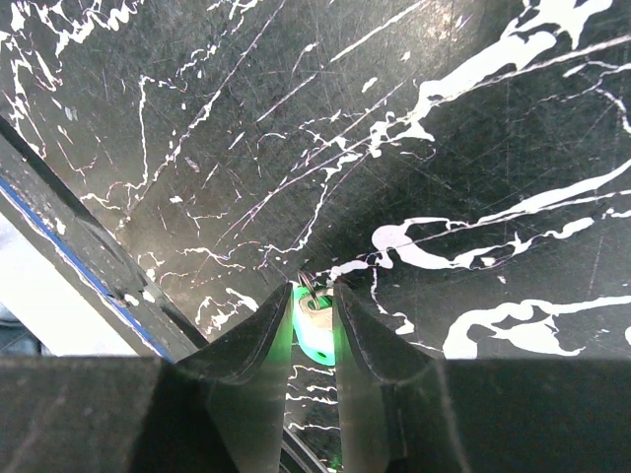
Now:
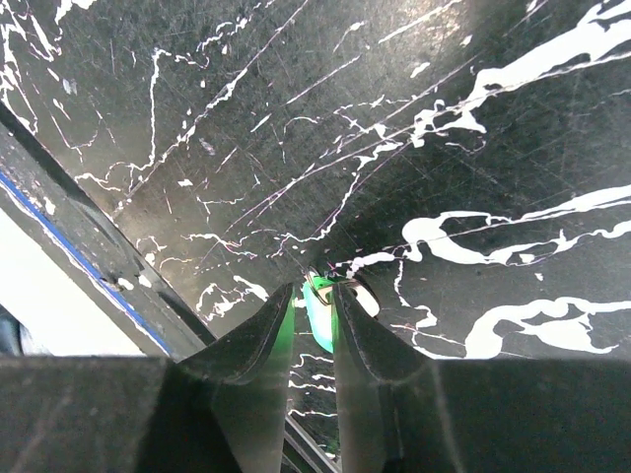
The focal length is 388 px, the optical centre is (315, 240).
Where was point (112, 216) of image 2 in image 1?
[115, 234]
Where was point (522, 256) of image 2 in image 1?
[483, 260]
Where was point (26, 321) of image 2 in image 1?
[44, 339]
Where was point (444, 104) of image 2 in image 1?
[394, 116]
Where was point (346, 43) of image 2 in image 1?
[303, 64]
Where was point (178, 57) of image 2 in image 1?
[161, 83]
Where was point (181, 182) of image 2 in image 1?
[173, 199]
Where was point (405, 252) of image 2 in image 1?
[377, 260]
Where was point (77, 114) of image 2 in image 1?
[78, 139]
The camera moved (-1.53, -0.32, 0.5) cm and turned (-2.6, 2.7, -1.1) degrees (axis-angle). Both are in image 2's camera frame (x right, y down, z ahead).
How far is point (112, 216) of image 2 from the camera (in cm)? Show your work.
In image 1: (115, 234)
Lens distortion: small
Corrected for the turn = (115, 234) rotated by (2.6, -2.7, 1.1) degrees = (91, 212)
Parallax in x = 91 − 112 = -21 px
Pixels from centre = 91 − 315 = -224 px
Depth = (focal length × move right − pixels from centre × move ahead) ÷ parallax = (388 × (-1.53) − (-224) × 0.5) ÷ (-21) = (-593.64 − (-112)) ÷ (-21) = -481.64 ÷ (-21) = 22.9 cm
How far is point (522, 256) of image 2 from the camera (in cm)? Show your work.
In image 1: (483, 260)
Lens distortion: small
Corrected for the turn = (483, 260) rotated by (2.6, -2.7, 1.1) degrees = (461, 245)
Parallax in x = 461 − 522 = -61 px
Pixels from centre = 461 − 315 = 146 px
Depth = (focal length × move right − pixels from centre × move ahead) ÷ parallax = (388 × (-1.53) − 146 × 0.5) ÷ (-61) = (-593.64 − 73) ÷ (-61) = -666.64 ÷ (-61) = 10.9 cm
